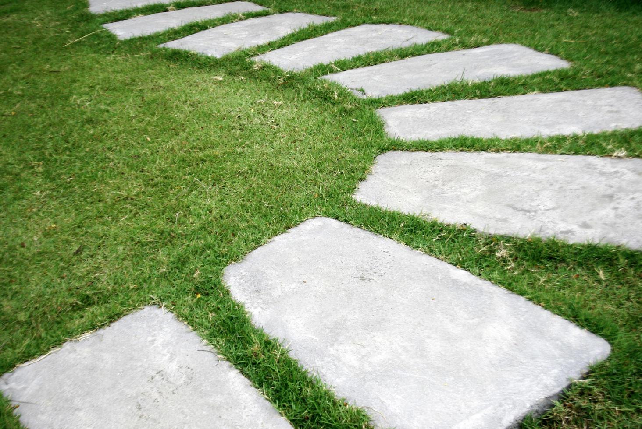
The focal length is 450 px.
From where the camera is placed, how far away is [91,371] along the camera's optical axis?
1.19 metres

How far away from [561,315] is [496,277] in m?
0.20

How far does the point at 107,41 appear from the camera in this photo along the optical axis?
10.9 ft

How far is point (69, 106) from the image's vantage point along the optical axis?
246 centimetres

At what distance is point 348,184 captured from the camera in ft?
6.12

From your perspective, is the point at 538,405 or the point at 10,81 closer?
the point at 538,405

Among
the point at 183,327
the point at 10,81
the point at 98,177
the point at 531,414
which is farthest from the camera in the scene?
the point at 10,81

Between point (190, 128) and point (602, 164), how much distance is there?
1848mm

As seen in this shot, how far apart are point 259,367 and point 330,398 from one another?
0.71 feet

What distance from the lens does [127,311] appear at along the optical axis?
1.38m

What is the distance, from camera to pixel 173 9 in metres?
4.01

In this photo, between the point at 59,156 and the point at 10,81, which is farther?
the point at 10,81

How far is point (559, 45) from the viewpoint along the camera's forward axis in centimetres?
282

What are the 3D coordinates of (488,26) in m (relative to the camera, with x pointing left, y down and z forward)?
(-1.22, -1.38, 3.29)

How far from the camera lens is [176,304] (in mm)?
1390

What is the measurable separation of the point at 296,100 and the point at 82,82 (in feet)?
4.34

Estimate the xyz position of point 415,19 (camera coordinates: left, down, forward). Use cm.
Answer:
(-73, -151, 348)

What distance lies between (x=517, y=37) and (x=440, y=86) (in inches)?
40.2

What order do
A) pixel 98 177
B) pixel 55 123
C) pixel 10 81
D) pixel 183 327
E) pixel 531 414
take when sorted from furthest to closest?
pixel 10 81 > pixel 55 123 > pixel 98 177 > pixel 183 327 > pixel 531 414

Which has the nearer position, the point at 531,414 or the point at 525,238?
the point at 531,414

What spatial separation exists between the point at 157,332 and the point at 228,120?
1335 millimetres

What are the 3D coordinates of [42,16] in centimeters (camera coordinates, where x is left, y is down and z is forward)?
(242, -173, 392)

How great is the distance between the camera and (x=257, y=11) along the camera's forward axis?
3832 millimetres
